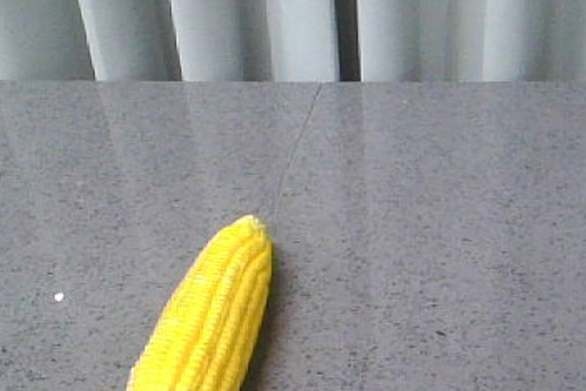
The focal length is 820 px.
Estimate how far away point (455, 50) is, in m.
0.753
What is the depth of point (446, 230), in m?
0.536
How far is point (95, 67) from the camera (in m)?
0.789
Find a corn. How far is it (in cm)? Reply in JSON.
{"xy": [183, 381], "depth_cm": 36.0}
